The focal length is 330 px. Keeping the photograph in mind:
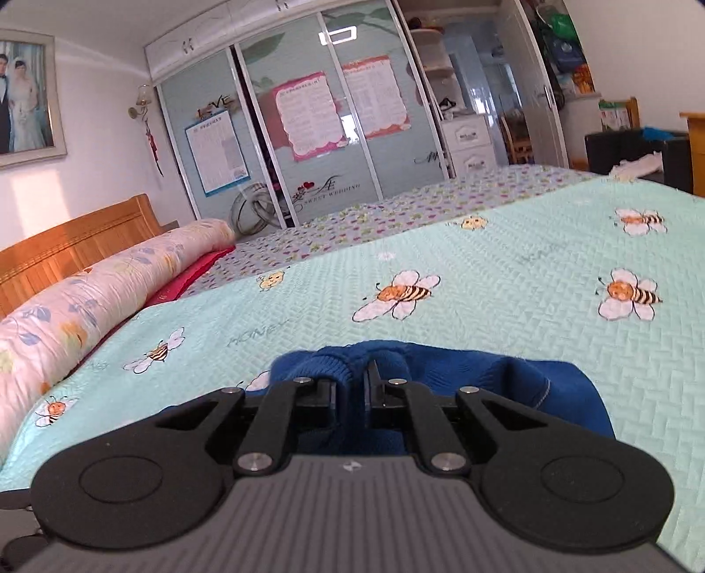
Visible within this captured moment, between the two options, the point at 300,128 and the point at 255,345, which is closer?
the point at 255,345

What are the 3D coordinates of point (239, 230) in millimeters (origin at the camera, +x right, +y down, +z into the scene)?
(-959, -490, 2585)

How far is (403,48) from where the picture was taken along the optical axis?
79.89 inches

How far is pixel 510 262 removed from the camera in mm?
563

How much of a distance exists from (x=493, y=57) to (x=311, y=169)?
2.44 metres

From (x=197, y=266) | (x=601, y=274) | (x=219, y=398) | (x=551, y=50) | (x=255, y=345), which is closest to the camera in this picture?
(x=219, y=398)

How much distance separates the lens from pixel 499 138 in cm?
316.8

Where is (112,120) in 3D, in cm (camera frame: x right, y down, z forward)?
(-165.7, -114.7, 156.5)

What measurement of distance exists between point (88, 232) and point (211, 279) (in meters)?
0.74

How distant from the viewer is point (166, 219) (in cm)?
213.8

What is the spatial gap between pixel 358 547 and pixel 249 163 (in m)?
2.68

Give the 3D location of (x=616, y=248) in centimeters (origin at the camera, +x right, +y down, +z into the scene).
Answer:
(47.3, -7.4, 45.7)

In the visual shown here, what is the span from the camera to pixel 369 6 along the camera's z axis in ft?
6.14

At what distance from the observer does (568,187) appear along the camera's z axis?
2.849ft

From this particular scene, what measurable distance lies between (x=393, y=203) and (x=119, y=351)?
1.20m

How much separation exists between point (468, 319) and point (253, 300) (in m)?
0.56

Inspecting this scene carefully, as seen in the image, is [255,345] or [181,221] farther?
[181,221]

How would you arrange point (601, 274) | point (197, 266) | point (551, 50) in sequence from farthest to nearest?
1. point (551, 50)
2. point (197, 266)
3. point (601, 274)

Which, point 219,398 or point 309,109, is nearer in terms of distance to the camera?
point 219,398

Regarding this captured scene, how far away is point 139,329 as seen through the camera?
2.883ft

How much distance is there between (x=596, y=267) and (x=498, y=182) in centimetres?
91.4

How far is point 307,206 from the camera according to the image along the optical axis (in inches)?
98.75

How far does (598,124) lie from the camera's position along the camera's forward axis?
1.80m
